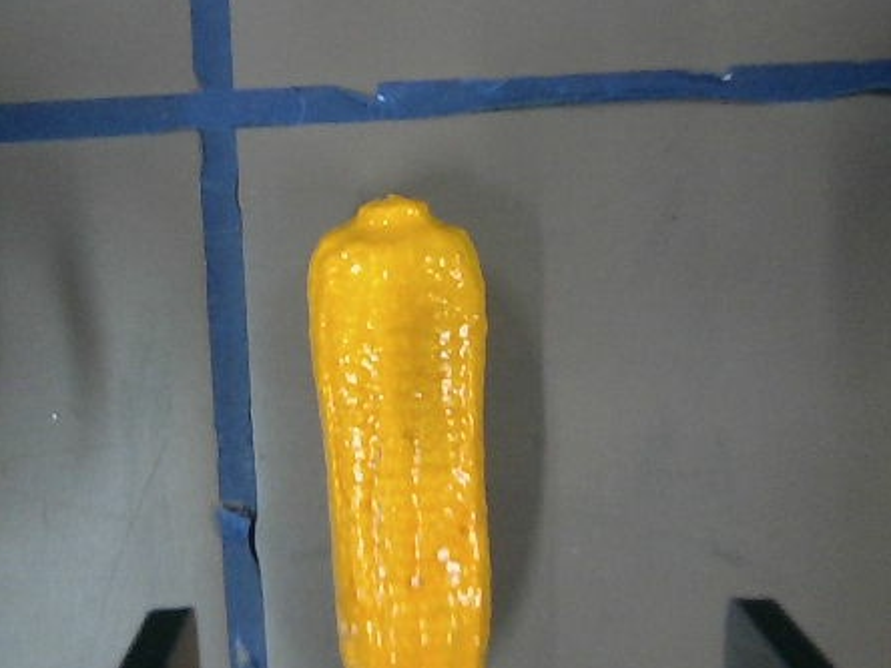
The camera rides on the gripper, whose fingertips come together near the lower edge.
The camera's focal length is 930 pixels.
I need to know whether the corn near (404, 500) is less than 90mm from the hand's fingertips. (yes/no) Yes
